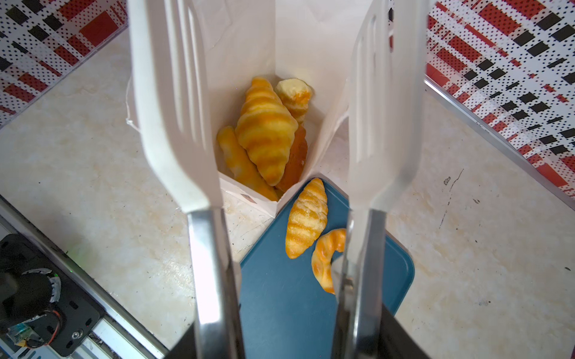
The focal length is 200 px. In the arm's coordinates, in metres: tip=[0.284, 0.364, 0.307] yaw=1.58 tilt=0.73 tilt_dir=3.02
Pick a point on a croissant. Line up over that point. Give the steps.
Croissant: pixel (266, 127)
Where the gripper would land: (271, 246)
Offset right in the image ≈ -0.014 m
Offset up in the image ≈ 0.139 m
Image right, in the arm's axes = (cos(yaw), sin(yaw)) = (cos(1.58), sin(1.58)) = (-0.009, 1.000)
Image up, in the arm's axes = (-sin(yaw), cos(yaw)) = (-1.000, -0.009)
Move = offset right · image right + offset up · image up = -0.014 · (-0.009, 1.000) + 0.139 · (-1.000, -0.009) = (-0.139, -0.015) m
Goal = tip + move = (0.284, 0.364) + (-0.139, -0.015) = (0.145, 0.349) m
Length of the move = √((-0.139)² + (-0.015)²) = 0.140 m
Lined up already (within 0.02 m)? 0.140 ≥ 0.02, so no
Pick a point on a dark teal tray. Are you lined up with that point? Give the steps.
Dark teal tray: pixel (288, 309)
Where the gripper would land: (271, 246)
Offset right in the image ≈ 0.031 m
Offset up in the image ≈ -0.100 m
Image right, in the arm's axes = (cos(yaw), sin(yaw)) = (cos(1.58), sin(1.58)) = (-0.009, 1.000)
Image up, in the arm's axes = (-sin(yaw), cos(yaw)) = (-1.000, -0.009)
Move = offset right · image right + offset up · image up = 0.031 · (-0.009, 1.000) + (-0.100) · (-1.000, -0.009) = (0.100, 0.032) m
Goal = tip + move = (0.284, 0.364) + (0.100, 0.032) = (0.384, 0.396) m
Length of the move = √(0.100² + 0.032²) = 0.105 m
Lined up (within 0.02 m)? 0.105 ≥ 0.02, so no
